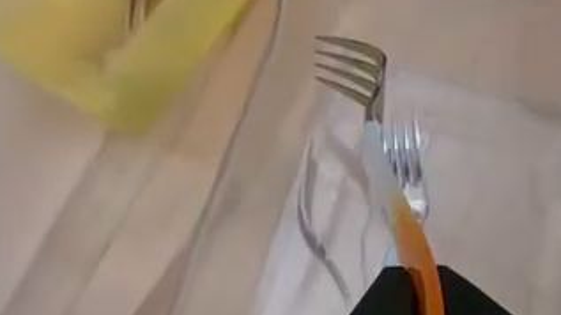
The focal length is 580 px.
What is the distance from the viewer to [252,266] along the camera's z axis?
0.283 m

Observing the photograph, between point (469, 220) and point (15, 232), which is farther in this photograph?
point (15, 232)

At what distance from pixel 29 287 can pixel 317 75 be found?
0.179m

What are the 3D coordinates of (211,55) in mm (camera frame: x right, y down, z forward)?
(-36, -55, 324)

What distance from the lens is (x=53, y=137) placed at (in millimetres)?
317

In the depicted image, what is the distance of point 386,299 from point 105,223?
237mm

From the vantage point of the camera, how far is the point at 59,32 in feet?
1.099

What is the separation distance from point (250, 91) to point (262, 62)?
0.058 ft

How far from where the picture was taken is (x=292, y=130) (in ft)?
0.997

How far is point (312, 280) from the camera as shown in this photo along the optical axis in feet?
0.909

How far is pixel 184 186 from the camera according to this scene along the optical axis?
0.986 ft

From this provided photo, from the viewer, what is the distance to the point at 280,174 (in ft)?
0.973

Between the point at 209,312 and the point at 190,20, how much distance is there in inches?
5.60

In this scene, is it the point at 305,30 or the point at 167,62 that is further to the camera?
the point at 305,30

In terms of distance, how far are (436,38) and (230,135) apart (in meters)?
0.124

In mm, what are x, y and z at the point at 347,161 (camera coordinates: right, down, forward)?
(35, 2, 294)

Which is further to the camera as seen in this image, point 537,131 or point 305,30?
point 305,30

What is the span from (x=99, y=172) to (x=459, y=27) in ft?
0.679

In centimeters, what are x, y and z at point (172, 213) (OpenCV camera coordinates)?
(-5.3, 2.8, 29.7)

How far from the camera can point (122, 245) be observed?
11.59 inches

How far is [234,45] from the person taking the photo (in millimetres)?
324
